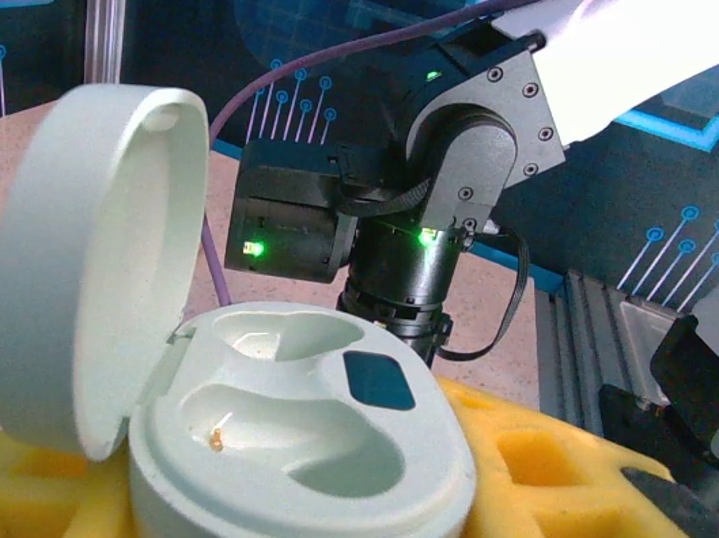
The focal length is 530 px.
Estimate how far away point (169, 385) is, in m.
0.071
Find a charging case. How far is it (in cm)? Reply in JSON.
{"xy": [273, 419], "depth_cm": 6.8}
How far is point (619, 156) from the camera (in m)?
0.608
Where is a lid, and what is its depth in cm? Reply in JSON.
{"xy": [90, 241], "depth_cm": 5.0}
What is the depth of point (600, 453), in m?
0.068
